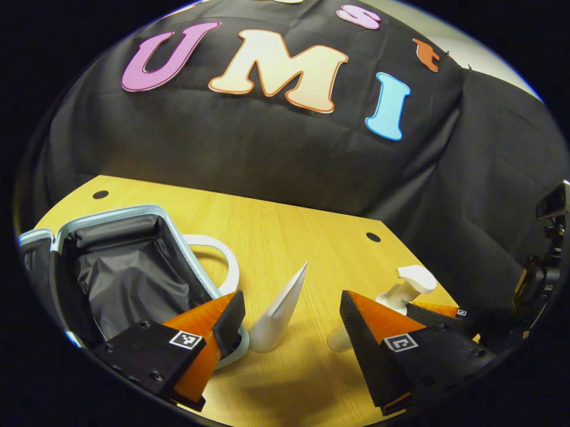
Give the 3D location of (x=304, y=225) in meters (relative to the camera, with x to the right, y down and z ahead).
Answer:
(0.052, 0.037, 0.511)

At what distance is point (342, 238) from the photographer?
503mm

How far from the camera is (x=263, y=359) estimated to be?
0.166 metres

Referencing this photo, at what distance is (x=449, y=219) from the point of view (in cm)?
55.5

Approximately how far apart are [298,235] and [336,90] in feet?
1.557

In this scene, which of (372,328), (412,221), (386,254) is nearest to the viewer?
(372,328)

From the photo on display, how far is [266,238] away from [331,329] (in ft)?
0.825

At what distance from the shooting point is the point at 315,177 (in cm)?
56.5

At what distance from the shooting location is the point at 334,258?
40.5cm

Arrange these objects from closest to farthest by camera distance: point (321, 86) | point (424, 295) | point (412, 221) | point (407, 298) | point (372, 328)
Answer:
point (372, 328) → point (407, 298) → point (424, 295) → point (321, 86) → point (412, 221)

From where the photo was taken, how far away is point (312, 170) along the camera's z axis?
550mm

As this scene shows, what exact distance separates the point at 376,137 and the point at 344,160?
0.143 m

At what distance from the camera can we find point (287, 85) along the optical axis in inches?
15.71

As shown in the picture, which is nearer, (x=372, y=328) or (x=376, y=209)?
(x=372, y=328)

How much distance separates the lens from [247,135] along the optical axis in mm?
467

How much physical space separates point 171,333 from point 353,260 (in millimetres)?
424

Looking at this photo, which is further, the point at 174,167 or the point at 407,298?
the point at 174,167

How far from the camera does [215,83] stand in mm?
360

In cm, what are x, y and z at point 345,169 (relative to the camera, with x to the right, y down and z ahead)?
(19.0, -15.8, 56.3)

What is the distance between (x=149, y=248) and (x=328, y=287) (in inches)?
12.96

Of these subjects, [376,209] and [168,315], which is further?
[376,209]

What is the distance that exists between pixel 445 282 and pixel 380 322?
2.485 feet

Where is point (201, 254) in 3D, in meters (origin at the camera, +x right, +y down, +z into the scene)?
(-0.150, 0.082, 0.310)
